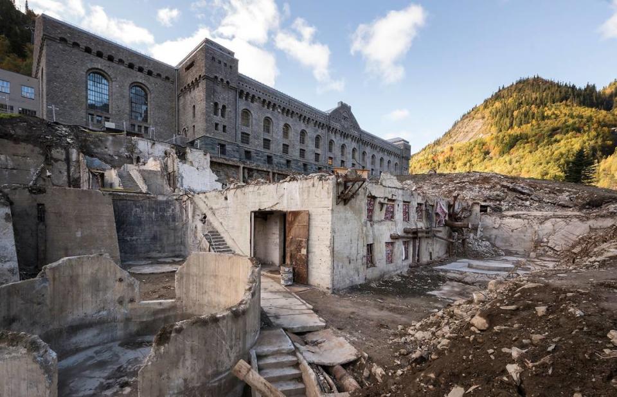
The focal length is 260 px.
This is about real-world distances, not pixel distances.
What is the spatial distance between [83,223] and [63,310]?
7211 millimetres

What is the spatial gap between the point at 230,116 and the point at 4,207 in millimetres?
25615

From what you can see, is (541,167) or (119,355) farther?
(541,167)

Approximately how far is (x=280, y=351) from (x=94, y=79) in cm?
3645

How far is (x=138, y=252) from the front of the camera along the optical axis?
1498 centimetres

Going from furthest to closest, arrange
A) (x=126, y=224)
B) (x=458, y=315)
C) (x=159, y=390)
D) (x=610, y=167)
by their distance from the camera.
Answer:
(x=610, y=167) → (x=126, y=224) → (x=458, y=315) → (x=159, y=390)

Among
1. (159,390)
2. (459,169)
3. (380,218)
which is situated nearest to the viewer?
(159,390)

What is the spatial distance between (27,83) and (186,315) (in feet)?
131

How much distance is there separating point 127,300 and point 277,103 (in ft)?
115

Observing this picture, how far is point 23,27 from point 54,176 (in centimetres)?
4306

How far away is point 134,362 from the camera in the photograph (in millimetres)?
6047

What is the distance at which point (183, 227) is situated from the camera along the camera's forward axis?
16516 mm

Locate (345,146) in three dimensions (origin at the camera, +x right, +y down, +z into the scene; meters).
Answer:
(6.90, -9.65, 48.25)

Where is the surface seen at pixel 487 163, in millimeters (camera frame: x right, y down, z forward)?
(47152, -9227, 68125)

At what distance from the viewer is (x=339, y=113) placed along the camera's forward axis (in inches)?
1833

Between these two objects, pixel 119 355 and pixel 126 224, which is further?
pixel 126 224

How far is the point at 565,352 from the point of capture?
3.25 meters

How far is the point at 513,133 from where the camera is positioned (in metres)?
71.8

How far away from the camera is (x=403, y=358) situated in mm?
5168

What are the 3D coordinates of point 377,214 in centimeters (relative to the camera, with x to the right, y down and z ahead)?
(304, 72, 1138)

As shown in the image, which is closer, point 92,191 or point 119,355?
point 119,355

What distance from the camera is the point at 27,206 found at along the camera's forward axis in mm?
10344

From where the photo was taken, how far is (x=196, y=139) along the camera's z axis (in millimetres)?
30375
